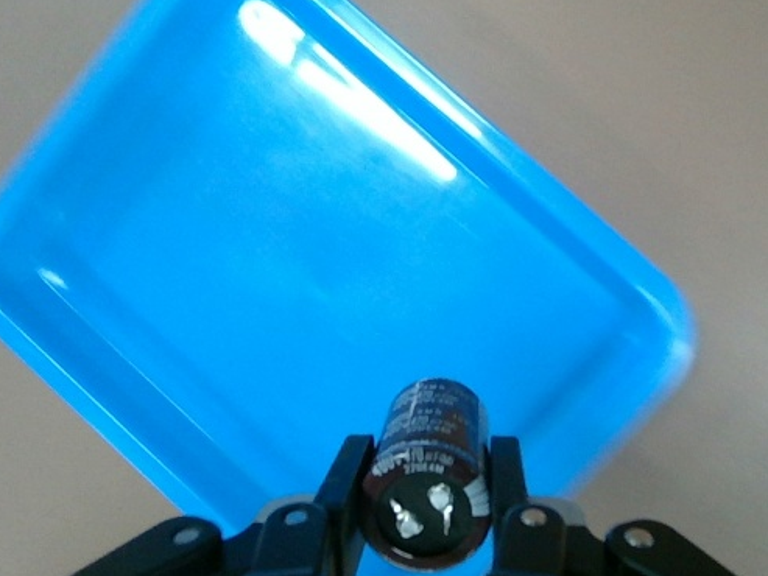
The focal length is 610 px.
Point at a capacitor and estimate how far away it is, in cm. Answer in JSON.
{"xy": [426, 503], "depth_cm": 13.1}
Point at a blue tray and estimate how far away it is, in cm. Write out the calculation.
Location: (264, 228)
Edge pixels: (154, 483), (476, 112)
Size in pixels = sqrt((476 - 154)^2 + (483 - 112)^2) = 491 px
Real size ≈ 26.3 cm
Depth = focal length * real size / size in pixels = 610 * 26.3 / 491 = 32.7 cm
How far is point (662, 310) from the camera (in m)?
0.30
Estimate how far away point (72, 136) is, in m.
0.33
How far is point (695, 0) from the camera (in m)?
0.32
